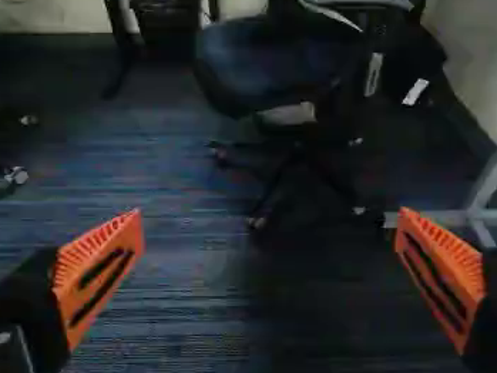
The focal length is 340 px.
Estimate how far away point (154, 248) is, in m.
1.086
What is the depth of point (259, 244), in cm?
109.9
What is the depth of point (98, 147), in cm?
144.0
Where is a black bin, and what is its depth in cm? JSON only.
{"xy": [168, 14], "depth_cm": 179.9}
